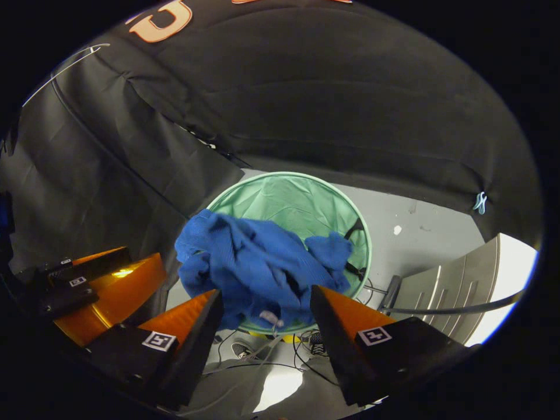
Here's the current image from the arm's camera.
Which is nearer to the camera, would you say: the grey floor at (x=411, y=238) or the black cloth wall at (x=323, y=105)?

The black cloth wall.

how far away is pixel (x=391, y=305) from the camera in this shot
Give it in millimetres. No need to be exact.

553 mm.

Depth reading at pixel (x=301, y=133), in millimetres? No need to be exact.

574 mm.

Is pixel (x=339, y=297) or is pixel (x=161, y=170) the farther one from the camera?

Pixel (x=161, y=170).

Estimate how far from the lens pixel (x=340, y=119) is. Give it in millimetres. No need to be exact.

494 mm.

Measure how far the grey floor at (x=411, y=238) and the black cloth wall at (x=323, y=105) are from each other. Give it in millimetres. No need to be exact.

716 mm.

Let me know the depth of pixel (x=230, y=116). Give it in millimetres. No need to be exact.

550 mm.

Estimate the distance from the camera to pixel (x=321, y=120). Give it in millimetres. No need to be exact.

505 mm.

